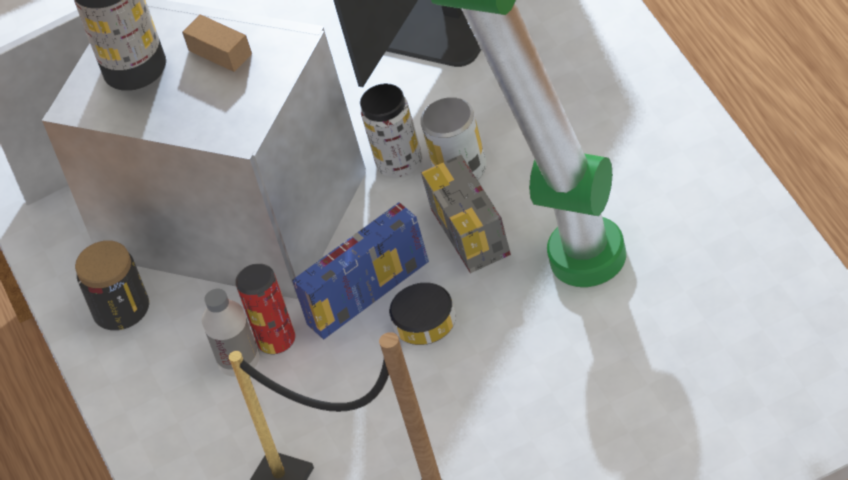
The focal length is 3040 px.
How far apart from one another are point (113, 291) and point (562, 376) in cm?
61.7

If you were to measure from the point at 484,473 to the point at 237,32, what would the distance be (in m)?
0.669

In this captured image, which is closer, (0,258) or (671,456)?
(671,456)

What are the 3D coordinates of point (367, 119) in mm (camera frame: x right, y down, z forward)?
(-77, -164, 4137)

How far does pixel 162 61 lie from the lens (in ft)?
13.184

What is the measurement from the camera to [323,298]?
3.998 metres

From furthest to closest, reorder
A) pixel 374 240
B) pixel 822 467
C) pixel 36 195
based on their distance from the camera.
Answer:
pixel 36 195 → pixel 374 240 → pixel 822 467

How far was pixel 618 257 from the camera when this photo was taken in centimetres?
400.5

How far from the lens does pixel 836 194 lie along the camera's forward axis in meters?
5.061

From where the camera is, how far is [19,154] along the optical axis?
4236 millimetres

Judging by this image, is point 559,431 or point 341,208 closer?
point 559,431

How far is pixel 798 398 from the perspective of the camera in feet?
12.591

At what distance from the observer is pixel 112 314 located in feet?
13.421

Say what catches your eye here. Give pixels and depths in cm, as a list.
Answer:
- jar (111, 285): 405.3 cm
- bottle (228, 331): 396.4 cm

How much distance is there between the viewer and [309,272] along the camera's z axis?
3.999m

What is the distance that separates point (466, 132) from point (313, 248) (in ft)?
0.853

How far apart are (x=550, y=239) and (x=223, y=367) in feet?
1.531

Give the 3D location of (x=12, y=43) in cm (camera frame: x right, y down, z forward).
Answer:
(-55.8, -26.6, 411.4)
